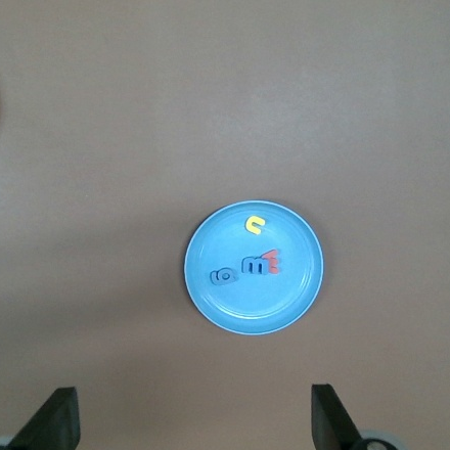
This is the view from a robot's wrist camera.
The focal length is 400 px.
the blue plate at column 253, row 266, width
Approximately 19.8 centimeters

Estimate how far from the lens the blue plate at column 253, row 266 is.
Approximately 58.3 centimeters

